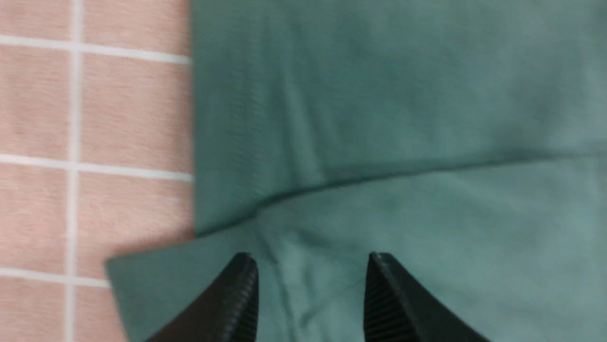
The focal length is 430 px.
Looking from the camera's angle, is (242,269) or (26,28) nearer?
(242,269)

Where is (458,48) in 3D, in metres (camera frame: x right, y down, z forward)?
(0.054, -0.045, 0.152)

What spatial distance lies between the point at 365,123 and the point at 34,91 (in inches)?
4.47

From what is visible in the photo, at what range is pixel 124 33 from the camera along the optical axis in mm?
146

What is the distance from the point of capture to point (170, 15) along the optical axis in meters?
0.15

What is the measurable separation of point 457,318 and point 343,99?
0.292 feet

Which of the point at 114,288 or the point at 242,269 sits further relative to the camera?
the point at 114,288

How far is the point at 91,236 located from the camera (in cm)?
15.0

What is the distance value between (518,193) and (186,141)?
12.0cm

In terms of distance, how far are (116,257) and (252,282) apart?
72 millimetres

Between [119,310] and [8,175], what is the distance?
0.06 meters

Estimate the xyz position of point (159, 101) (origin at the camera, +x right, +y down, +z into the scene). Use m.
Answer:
(-0.051, -0.026, 0.148)

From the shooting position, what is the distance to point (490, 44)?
0.15 metres

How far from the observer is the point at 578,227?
158mm

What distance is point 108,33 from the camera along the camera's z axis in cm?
14.6

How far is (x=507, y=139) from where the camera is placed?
15.5cm

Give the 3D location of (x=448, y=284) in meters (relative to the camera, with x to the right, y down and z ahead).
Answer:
(0.052, 0.039, 0.157)

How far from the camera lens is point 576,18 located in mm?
154

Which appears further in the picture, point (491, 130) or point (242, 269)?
point (491, 130)

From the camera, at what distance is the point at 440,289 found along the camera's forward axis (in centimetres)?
15.7

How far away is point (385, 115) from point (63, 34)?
0.11 meters
